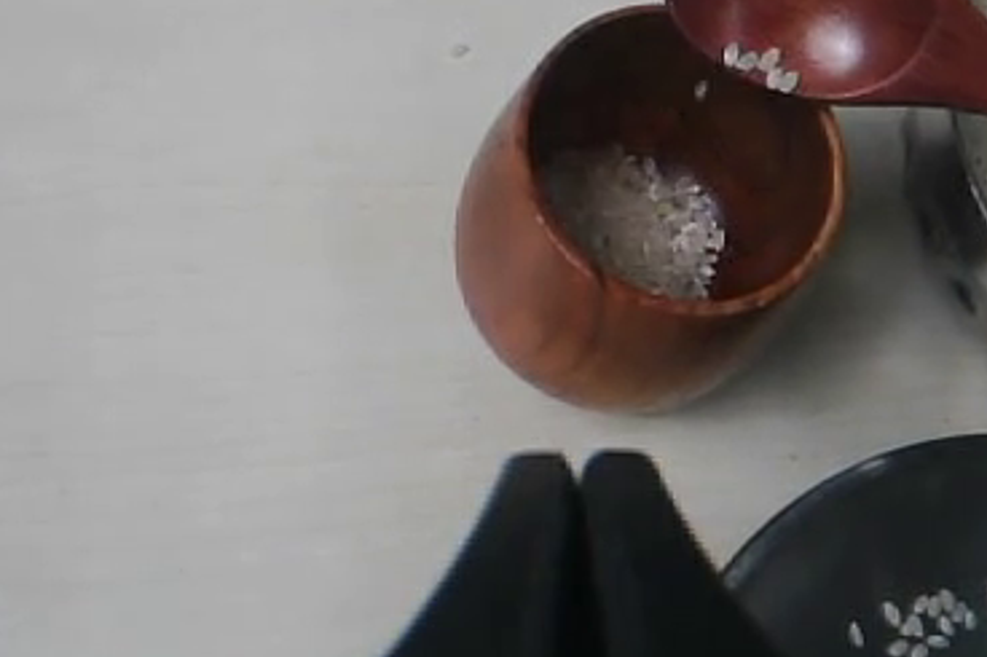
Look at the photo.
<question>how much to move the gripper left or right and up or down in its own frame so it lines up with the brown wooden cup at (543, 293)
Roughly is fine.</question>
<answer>Go 0.01 meters to the left and 0.03 meters down.</answer>
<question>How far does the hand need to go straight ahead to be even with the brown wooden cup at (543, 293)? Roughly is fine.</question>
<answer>It's 0.12 meters.</answer>
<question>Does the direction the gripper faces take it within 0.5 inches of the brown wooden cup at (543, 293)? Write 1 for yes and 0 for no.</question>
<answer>0</answer>
